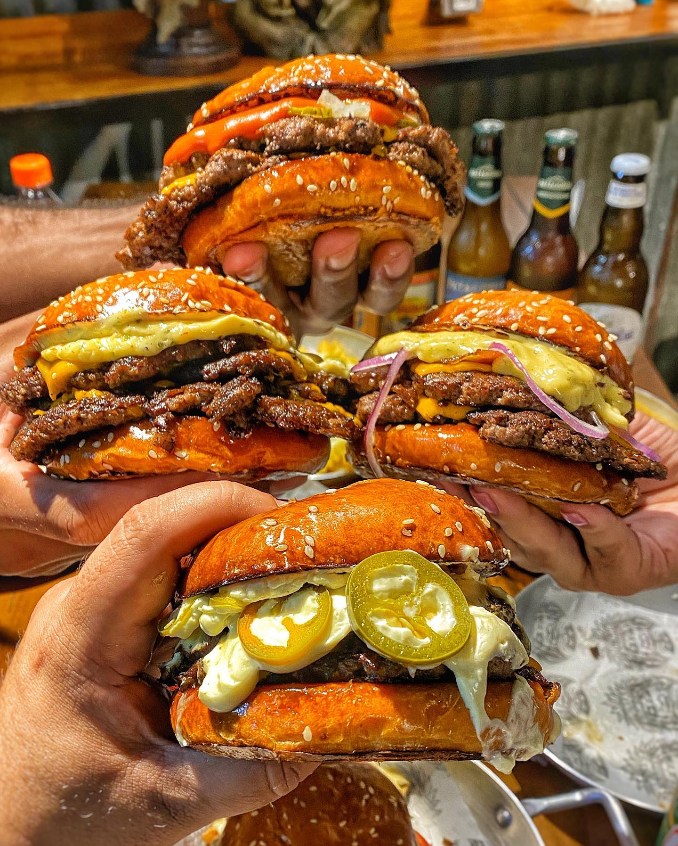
The maximum extent of the beef patty seen at x=272, y=153 is roughly 14.1 centimetres.
In real life, the sesame seed bun seen at x=357, y=720 is about 11.6 centimetres long.
The physical width of the burger seen at x=355, y=635 comes out to 11.5 centimetres.
In the depth comparison of the beef patty seen at x=272, y=153 and the sesame seed bun seen at x=357, y=720, the closer one is the sesame seed bun.
